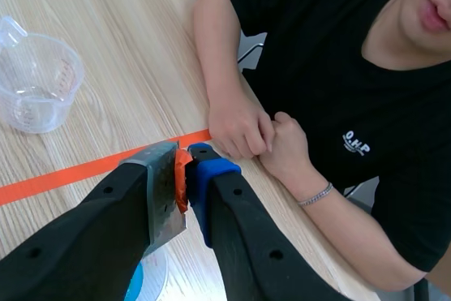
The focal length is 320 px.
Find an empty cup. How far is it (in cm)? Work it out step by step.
Position in the image: (31, 79)
Opposite edges: (1, 119), (39, 34)
Size in pixels = sqrt((39 - 1)**2 + (119 - 34)**2) = 93 px
True size ~ 11.0 cm
Distance from the camera = focal length * true size / size in pixels = 320 * 11.0 / 93 = 37.8 cm
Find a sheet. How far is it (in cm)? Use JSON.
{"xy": [182, 181], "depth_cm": 12.3}
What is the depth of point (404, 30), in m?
0.428
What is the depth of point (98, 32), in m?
0.506
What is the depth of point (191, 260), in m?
0.409
